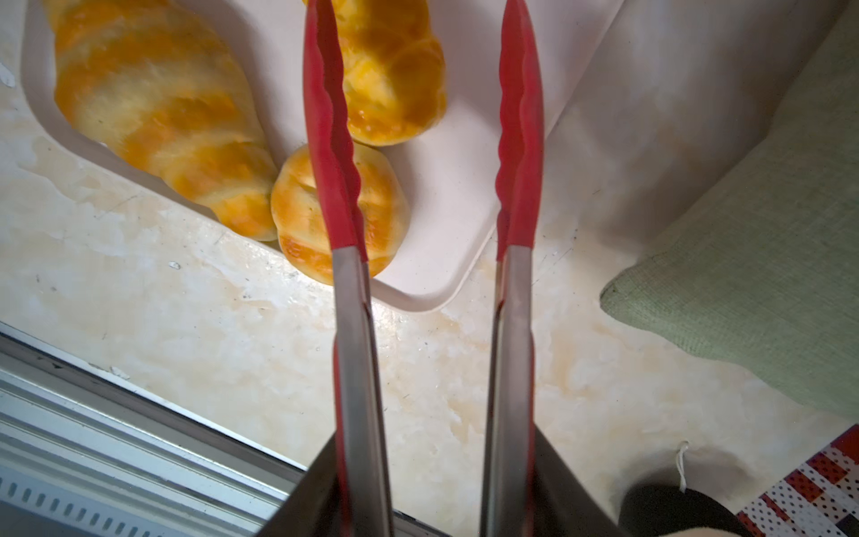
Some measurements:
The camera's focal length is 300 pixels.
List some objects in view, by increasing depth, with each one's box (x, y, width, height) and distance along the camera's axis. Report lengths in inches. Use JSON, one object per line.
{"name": "golden bread roll", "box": [43, 0, 234, 240], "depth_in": 5.3}
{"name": "golden bread roll", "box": [333, 0, 114, 146], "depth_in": 5.6}
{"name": "golden bread roll", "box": [272, 144, 138, 141], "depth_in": 6.3}
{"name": "white plastic tray", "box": [21, 0, 602, 312], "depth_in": 7.8}

